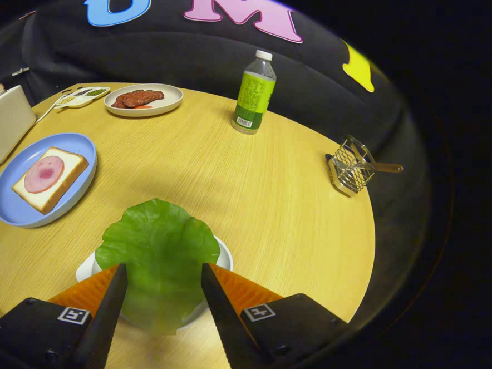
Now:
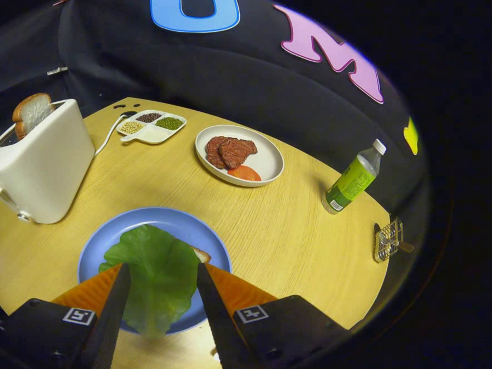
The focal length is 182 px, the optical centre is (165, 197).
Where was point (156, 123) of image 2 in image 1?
[86, 94]
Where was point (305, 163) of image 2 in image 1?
[219, 102]
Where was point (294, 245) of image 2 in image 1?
[181, 152]
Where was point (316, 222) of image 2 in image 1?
[219, 138]
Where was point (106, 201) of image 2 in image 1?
hidden
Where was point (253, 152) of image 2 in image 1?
[159, 98]
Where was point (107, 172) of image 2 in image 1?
[40, 130]
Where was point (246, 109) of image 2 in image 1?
[166, 72]
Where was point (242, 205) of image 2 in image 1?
[132, 130]
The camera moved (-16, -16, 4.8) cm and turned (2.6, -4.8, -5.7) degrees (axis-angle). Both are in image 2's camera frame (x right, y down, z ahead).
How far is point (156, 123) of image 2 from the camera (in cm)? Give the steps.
Match in image 1: (86, 94)
Lens distortion: too large to triangulate
Depth: about 45.5 cm
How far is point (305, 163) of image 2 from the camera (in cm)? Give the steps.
Match in image 1: (219, 102)
Lens distortion: too large to triangulate
Depth: about 38.1 cm
